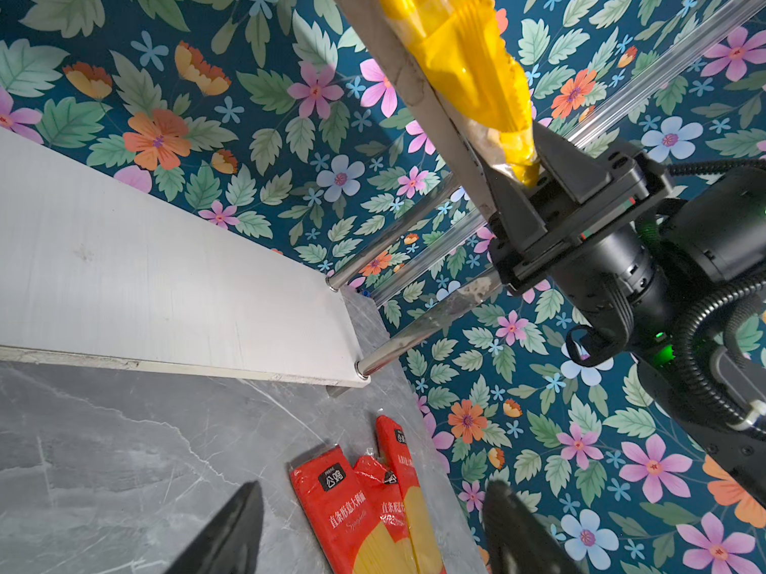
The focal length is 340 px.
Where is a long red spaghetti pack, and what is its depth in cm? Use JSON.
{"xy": [371, 570], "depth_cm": 38.2}
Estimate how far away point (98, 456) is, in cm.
27.6
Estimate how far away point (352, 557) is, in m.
0.380
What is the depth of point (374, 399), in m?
0.639
